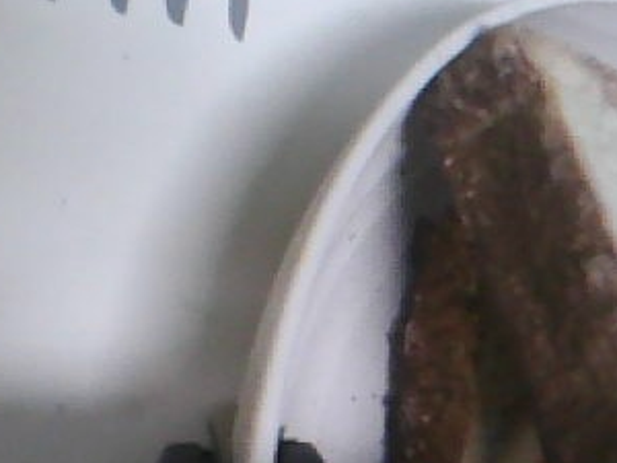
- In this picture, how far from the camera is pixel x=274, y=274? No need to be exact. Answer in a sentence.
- It's about 16 centimetres away.
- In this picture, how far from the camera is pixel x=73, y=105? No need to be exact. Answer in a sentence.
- It's about 14 centimetres away.
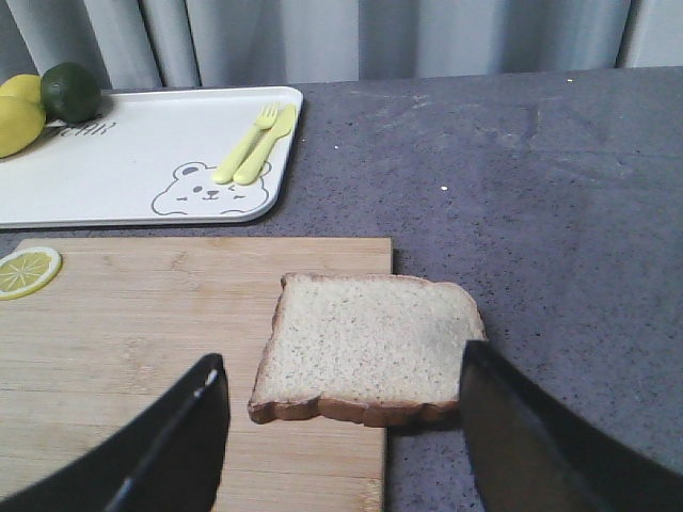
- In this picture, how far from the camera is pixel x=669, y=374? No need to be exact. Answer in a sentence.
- It's about 33 centimetres away.
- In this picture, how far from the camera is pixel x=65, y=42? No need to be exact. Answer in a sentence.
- It's about 73 centimetres away.
